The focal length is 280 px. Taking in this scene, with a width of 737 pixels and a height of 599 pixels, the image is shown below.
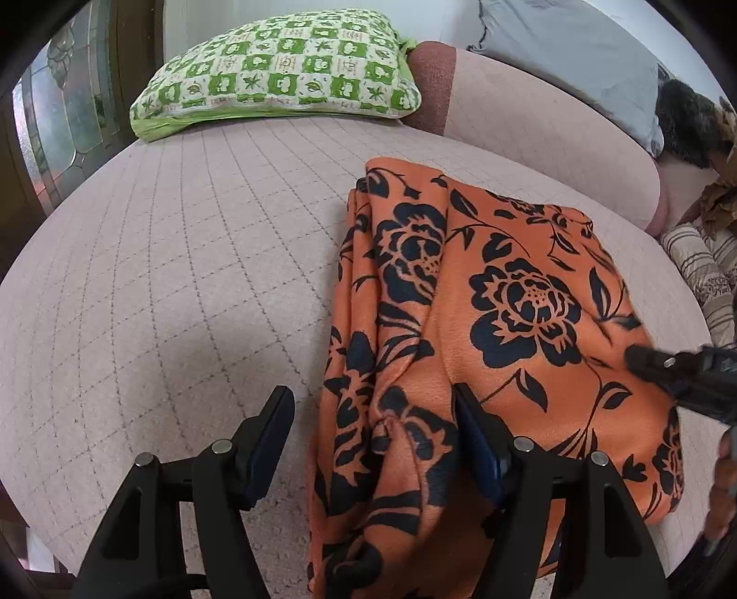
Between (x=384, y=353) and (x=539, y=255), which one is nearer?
(x=384, y=353)

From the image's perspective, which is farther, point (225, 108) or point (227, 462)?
point (225, 108)

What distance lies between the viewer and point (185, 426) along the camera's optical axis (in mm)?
109

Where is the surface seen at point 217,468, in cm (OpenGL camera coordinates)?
(-4.2, -4.2, -6.0)

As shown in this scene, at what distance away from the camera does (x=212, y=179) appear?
0.823 ft

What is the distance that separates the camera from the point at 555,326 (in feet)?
0.419

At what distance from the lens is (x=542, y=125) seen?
0.426 m

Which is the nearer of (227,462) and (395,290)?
(227,462)

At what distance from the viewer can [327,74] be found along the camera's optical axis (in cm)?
34.3

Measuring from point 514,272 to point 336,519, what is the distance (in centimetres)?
14.6

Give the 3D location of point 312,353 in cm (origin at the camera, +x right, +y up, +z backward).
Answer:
(-3.1, -2.0, -14.4)

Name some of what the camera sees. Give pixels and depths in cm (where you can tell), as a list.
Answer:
- pale quilted sofa seat (161, 276): 16.1 cm
- green-and-white checked pillow (281, 69)

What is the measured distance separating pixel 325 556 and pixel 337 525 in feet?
0.049

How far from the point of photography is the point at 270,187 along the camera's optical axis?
9.61 inches

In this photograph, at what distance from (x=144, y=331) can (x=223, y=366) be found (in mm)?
65

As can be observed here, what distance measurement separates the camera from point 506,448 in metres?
0.071

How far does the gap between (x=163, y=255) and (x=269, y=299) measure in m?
0.108

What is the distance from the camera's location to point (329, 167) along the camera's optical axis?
28.0 centimetres
